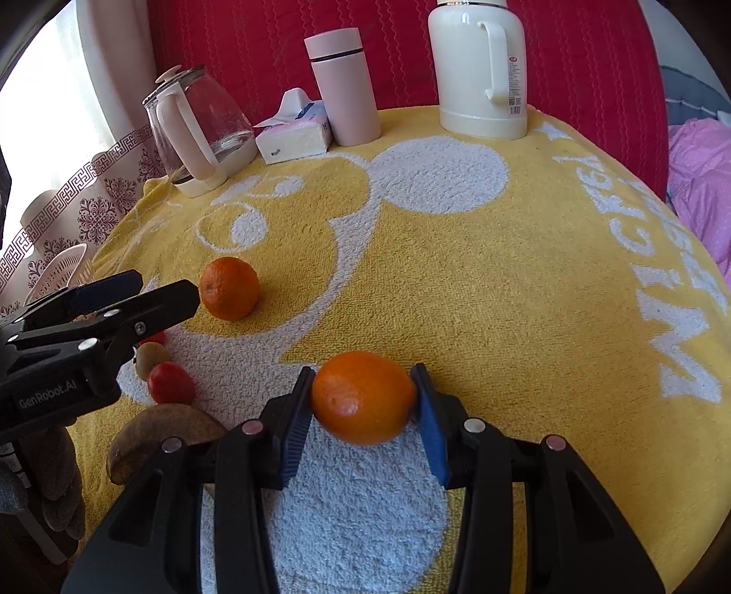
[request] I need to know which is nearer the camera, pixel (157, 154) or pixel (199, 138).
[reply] Pixel (199, 138).
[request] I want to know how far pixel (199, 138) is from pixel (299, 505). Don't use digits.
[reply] Thirty-seven centimetres.
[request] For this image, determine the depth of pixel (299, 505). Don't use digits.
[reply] Nine centimetres.
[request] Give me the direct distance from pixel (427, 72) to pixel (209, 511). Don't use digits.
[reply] Eighty-five centimetres.
